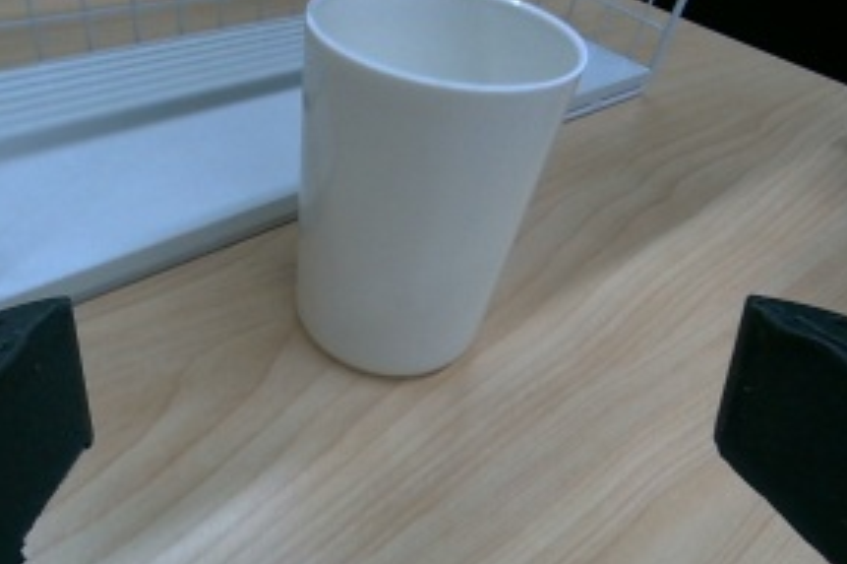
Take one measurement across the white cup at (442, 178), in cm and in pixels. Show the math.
True size ≈ 6.2 cm
Edge pixels: (302, 174), (535, 182)
Size in the image = √((535 − 302)² + (182 − 174)²) = 233 px
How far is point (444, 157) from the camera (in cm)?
15.0
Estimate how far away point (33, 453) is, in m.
0.074
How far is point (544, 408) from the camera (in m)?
0.214
